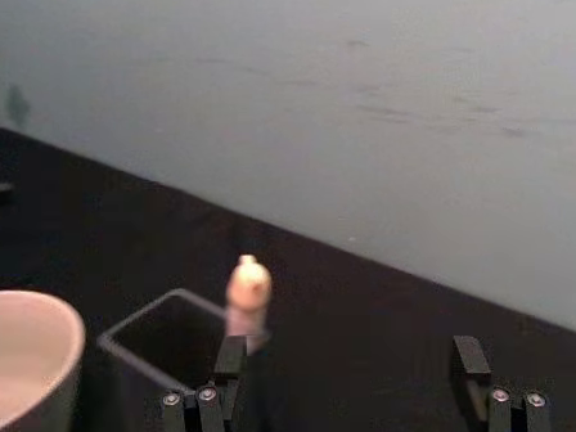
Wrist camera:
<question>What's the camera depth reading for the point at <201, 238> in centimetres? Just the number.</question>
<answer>56.2</answer>
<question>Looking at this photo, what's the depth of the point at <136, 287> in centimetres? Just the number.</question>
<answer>48.7</answer>
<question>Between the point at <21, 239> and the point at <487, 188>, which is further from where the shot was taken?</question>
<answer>point at <21, 239></answer>
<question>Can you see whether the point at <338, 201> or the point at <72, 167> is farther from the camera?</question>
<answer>point at <72, 167></answer>
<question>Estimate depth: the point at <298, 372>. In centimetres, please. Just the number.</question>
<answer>39.6</answer>
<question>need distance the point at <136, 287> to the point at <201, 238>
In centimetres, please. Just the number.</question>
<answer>9.8</answer>
